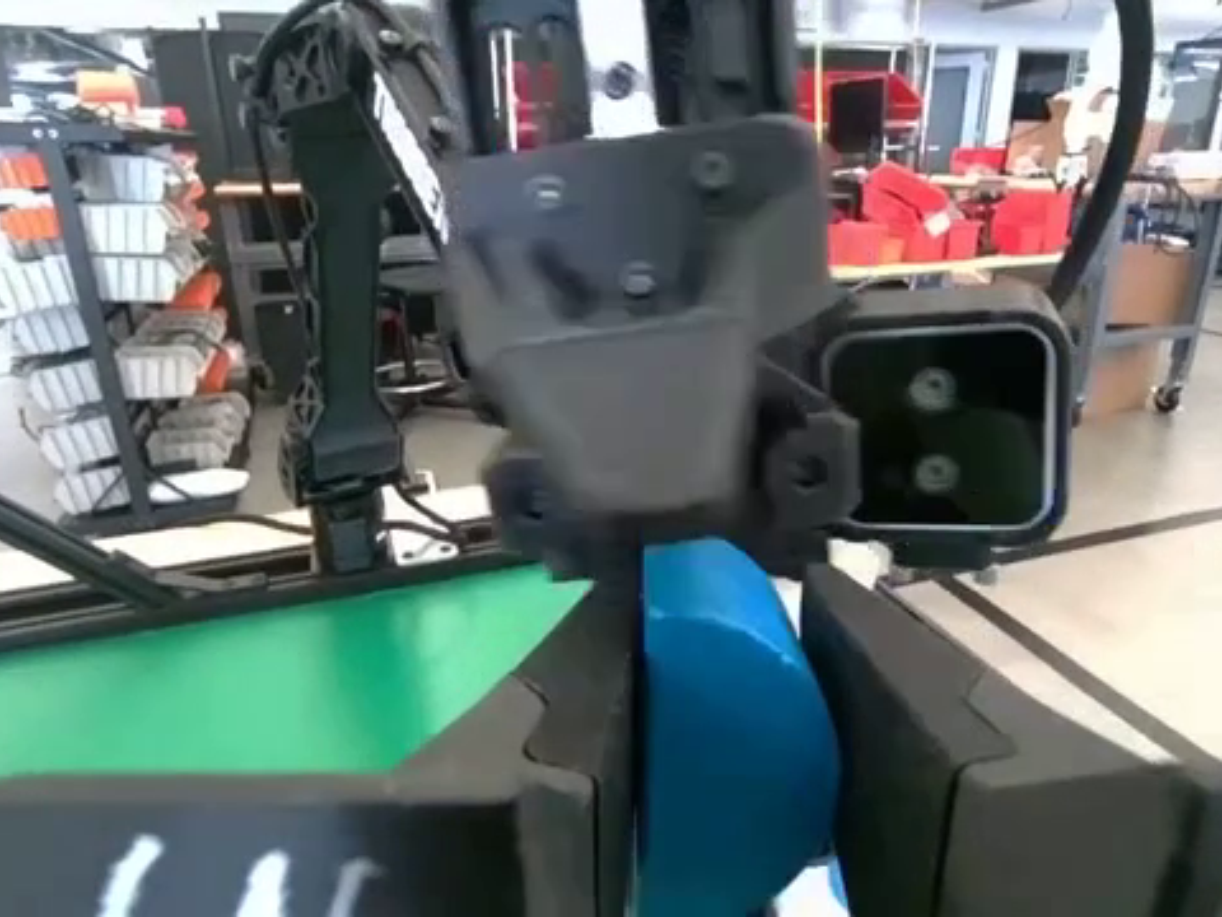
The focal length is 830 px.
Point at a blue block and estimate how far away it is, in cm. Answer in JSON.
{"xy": [739, 724], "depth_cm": 8.5}
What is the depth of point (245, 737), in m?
0.485
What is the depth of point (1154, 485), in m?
2.778
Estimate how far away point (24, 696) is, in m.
0.520
